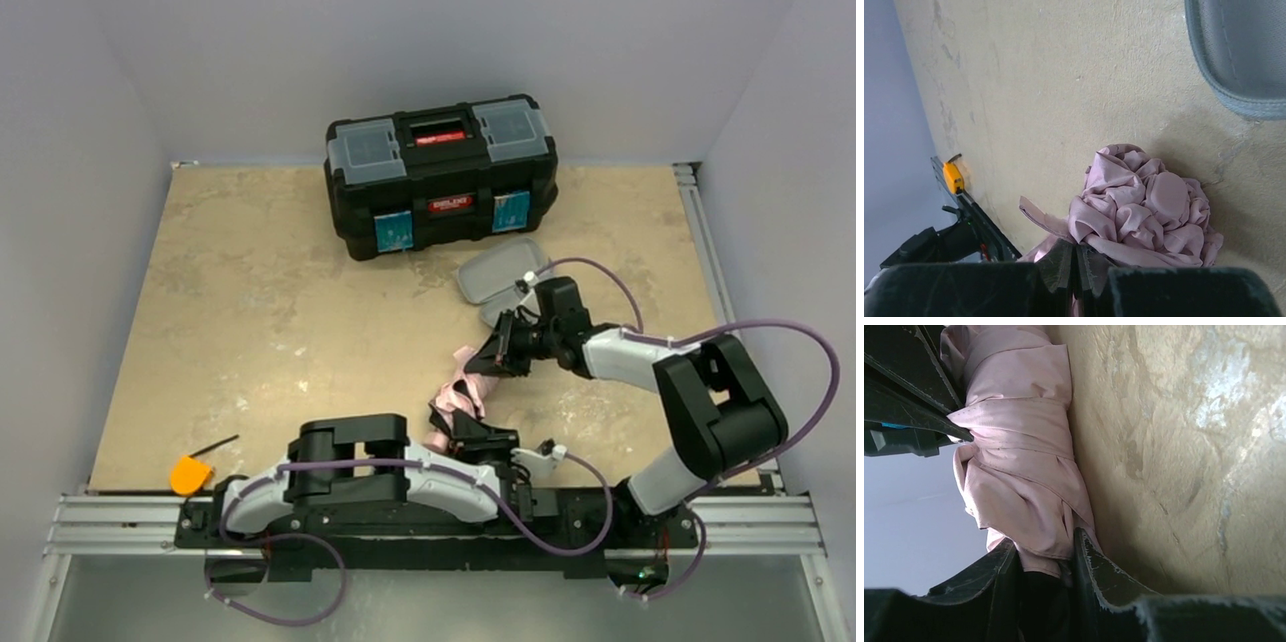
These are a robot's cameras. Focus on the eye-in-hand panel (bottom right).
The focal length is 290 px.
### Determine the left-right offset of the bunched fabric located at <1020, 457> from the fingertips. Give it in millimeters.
Left: 16 millimeters.

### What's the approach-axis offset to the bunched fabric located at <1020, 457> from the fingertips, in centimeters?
2.5 centimeters.

